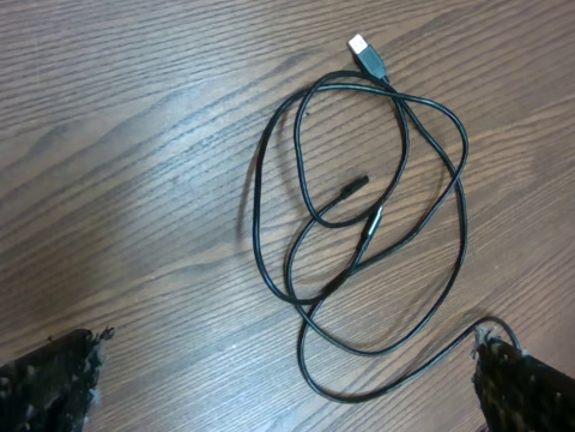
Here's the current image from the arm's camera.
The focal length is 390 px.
Question: Give the depth of point (x=161, y=349) relative to the camera.
[A] 30.1 centimeters
[B] 16.4 centimeters
[C] 55.3 centimeters
Answer: [A]

Question: At what distance from the camera does point (x=159, y=402) appear?
[A] 13.5 centimeters
[B] 20.3 centimeters
[C] 9.0 centimeters
[D] 30.4 centimeters
Answer: [D]

Question: For point (x=560, y=88) and point (x=256, y=91), whose distance to the camera is larger?
[A] point (x=256, y=91)
[B] point (x=560, y=88)
Answer: [B]

